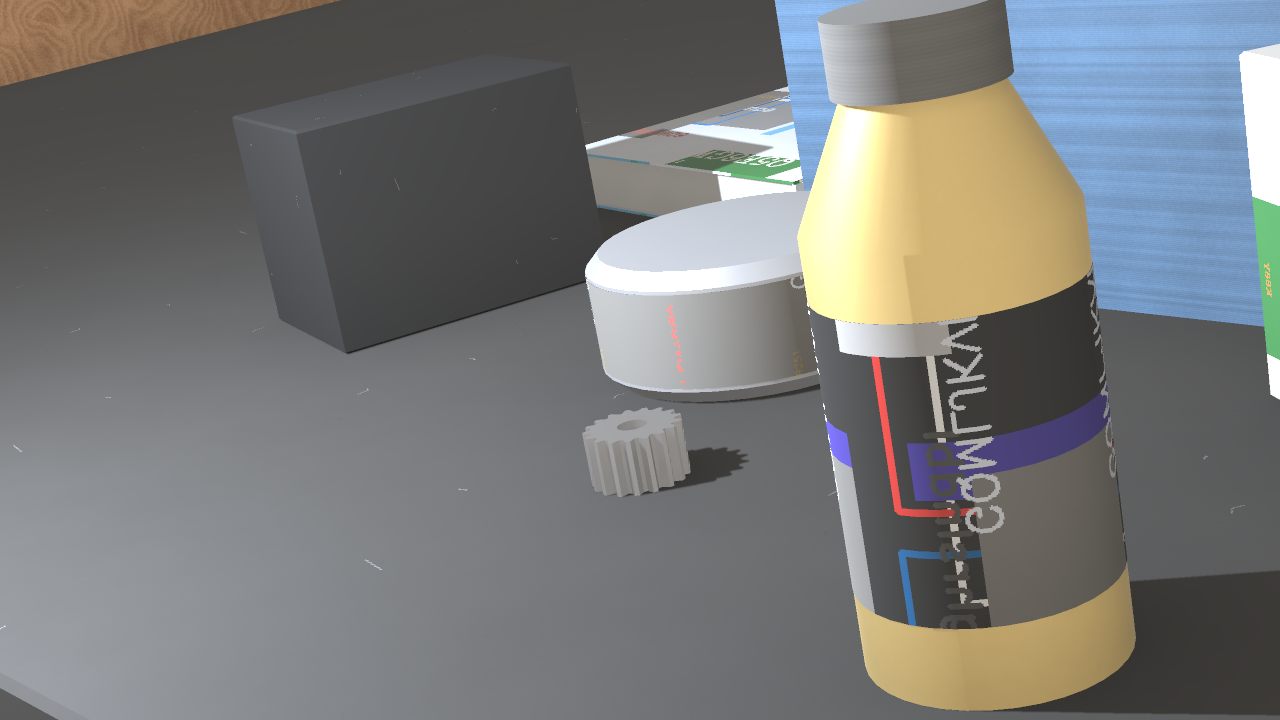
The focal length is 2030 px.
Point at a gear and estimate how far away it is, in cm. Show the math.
Location: (636, 451)
Endpoints: (588, 461), (685, 442)
Size in the image = sqrt((685 - 588)**2 + (461 - 442)**2) = 99 px
Real size ~ 2.3 cm
Distance from the camera = focal length * real size / size in the image = 2030 * 2.3 / 99 = 47.2 cm
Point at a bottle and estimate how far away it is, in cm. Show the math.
Location: (961, 368)
Endpoints: (818, 369), (1100, 334)
Size in the image = sqrt((1100 - 818)**2 + (369 - 334)**2) = 284 px
Real size ~ 4.6 cm
Distance from the camera = focal length * real size / size in the image = 2030 * 4.6 / 284 = 32.9 cm
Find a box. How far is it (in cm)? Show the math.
Location: (421, 197)
Endpoints: (261, 242), (588, 162)
Size in the image = sqrt((588 - 261)**2 + (242 - 162)**2) = 337 px
Real size ~ 11.1 cm
Distance from the camera = focal length * real size / size in the image = 2030 * 11.1 / 337 = 66.9 cm
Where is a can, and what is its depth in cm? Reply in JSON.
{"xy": [706, 302], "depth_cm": 50.8}
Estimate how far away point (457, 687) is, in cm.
38.3
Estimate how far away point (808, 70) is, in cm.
59.3
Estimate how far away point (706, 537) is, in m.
0.43
